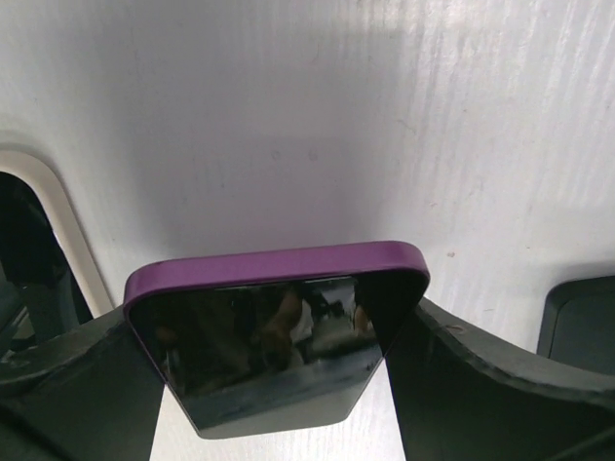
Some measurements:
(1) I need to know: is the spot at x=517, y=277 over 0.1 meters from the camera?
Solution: Yes
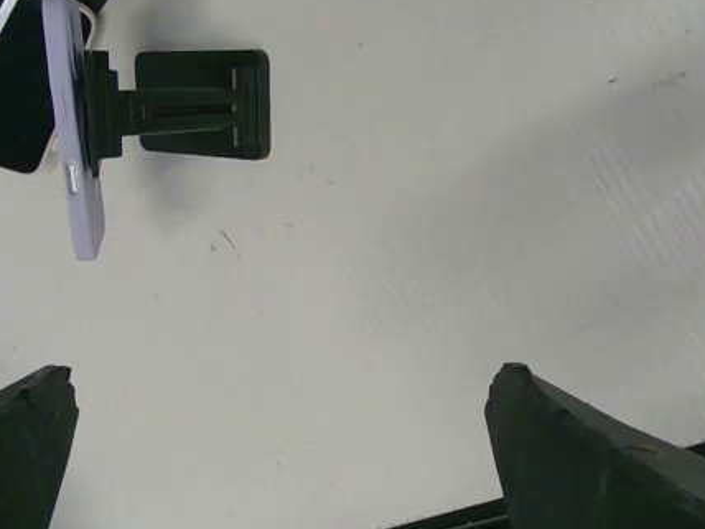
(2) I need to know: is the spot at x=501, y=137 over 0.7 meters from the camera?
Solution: No
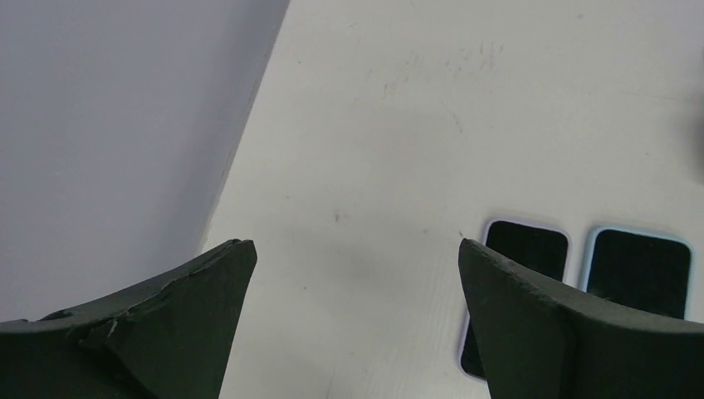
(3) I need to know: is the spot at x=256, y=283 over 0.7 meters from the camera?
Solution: No
